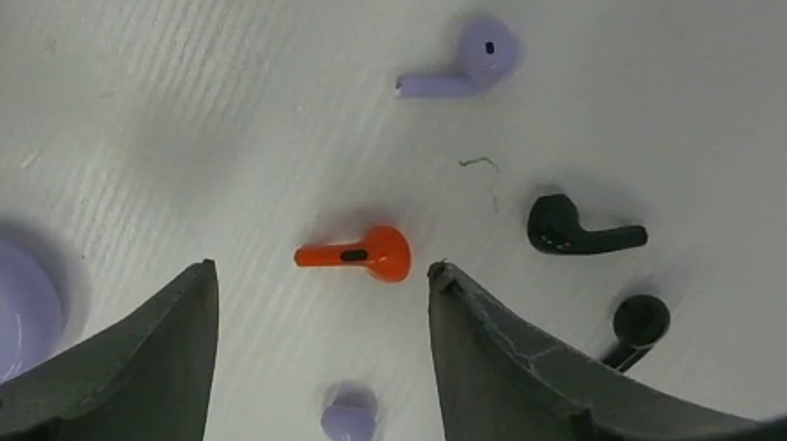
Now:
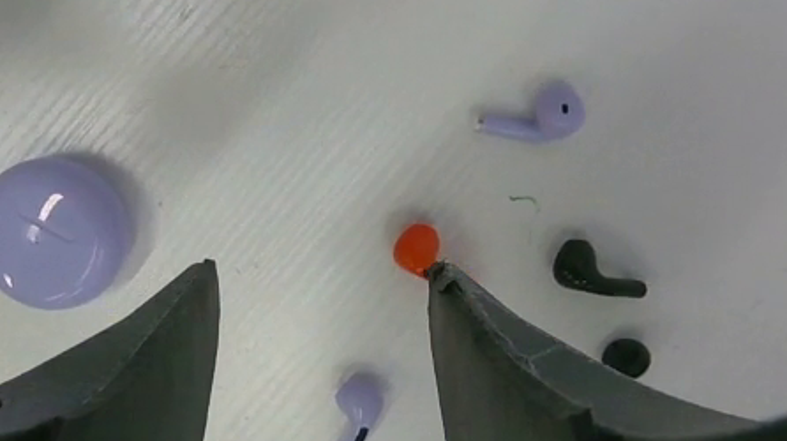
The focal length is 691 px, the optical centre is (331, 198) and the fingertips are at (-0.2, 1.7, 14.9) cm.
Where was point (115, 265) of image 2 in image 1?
[45, 340]
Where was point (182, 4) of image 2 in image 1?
[46, 39]
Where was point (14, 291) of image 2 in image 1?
out of view
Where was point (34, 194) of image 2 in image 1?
out of view
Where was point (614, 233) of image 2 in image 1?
[592, 178]
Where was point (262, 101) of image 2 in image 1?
[156, 121]
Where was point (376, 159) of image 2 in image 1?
[298, 154]
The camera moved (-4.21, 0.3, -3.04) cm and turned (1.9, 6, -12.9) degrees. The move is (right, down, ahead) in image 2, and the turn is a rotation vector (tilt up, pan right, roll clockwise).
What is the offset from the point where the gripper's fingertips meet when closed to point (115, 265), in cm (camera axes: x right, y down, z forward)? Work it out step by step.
Match in image 1: (45, 340)
Lens distortion: small
Without the rotation = (45, 340) rotated by (-1.9, -6, 12.9) degrees = (-75, 292)
Shift in x = -75 − 115 = -190 px
Pixels from centre = -75 − 331 = -406 px
Depth = (focal length × move right − pixels from centre × move ahead) ÷ shift = (691 × (-4.21) − (-406) × (-3.04)) ÷ (-190) = (-2909.11 − 1234.24) ÷ (-190) = -4143.35 ÷ (-190) = 21.8 cm
Right of the camera = (x − centre x) × depth ÷ focal length = (115 − 331) × 21.8 ÷ 691 = -6.8 cm
Down from the camera = (y − centre y) × depth ÷ focal length = (265 − 198) × 21.8 ÷ 691 = 2.1 cm
Offset = (right, down, depth) − fingertips = (-6.8, 2.1, 21.8) − (-0.2, 1.7, 14.9) = (-6.6, 0.4, 6.9) cm
Is that point where the fingertips would close? no
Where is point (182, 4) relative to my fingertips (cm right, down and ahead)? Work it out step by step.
Match in image 1: (46, 39)
Lens distortion: small
Without the rotation = (46, 39) rotated by (-1.9, -6, 12.9) degrees = (4, -14)
Shift in x = 4 − 182 = -178 px
Pixels from centre = 4 − 331 = -327 px
Depth = (focal length × move right − pixels from centre × move ahead) ÷ shift = (691 × (-4.21) − (-327) × (-3.04)) ÷ (-178) = (-2909.11 − 994.08) ÷ (-178) = -3903.19 ÷ (-178) = 21.9 cm
Right of the camera = (x − centre x) × depth ÷ focal length = (182 − 331) × 21.9 ÷ 691 = -4.7 cm
Down from the camera = (y − centre y) × depth ÷ focal length = (4 − 198) × 21.9 ÷ 691 = -6.1 cm
Offset = (right, down, depth) − fingertips = (-4.7, -6.1, 21.9) − (-0.2, 1.7, 14.9) = (-4.5, -7.8, 7.0) cm
Is that point where the fingertips would close? no
